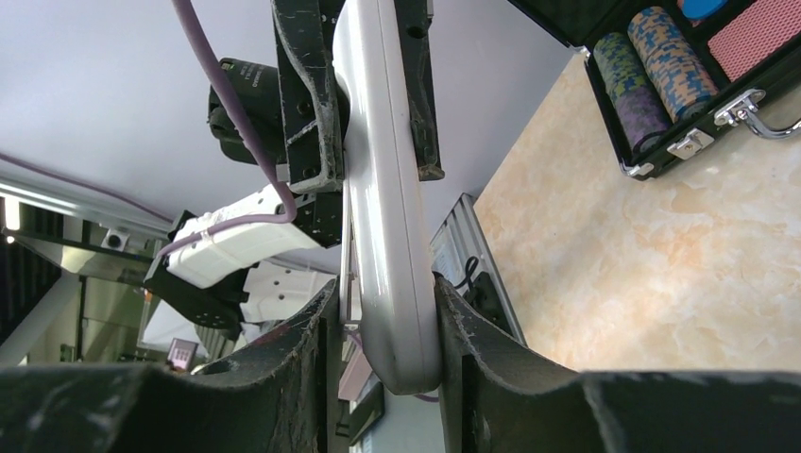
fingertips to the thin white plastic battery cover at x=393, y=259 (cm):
3.8
